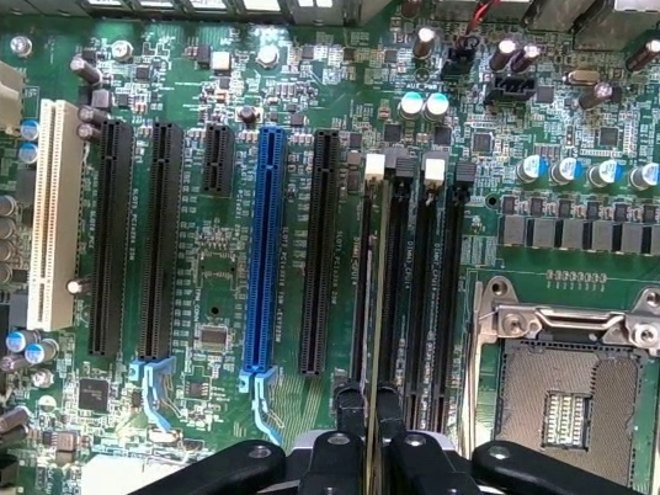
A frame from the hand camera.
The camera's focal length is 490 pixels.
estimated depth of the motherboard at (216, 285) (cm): 18.7
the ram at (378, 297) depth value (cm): 17.6
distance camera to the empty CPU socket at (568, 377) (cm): 17.6
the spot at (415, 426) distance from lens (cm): 17.7
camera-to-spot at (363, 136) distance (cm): 18.5
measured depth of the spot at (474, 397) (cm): 17.7
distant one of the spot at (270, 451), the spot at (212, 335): spot at (212, 335)
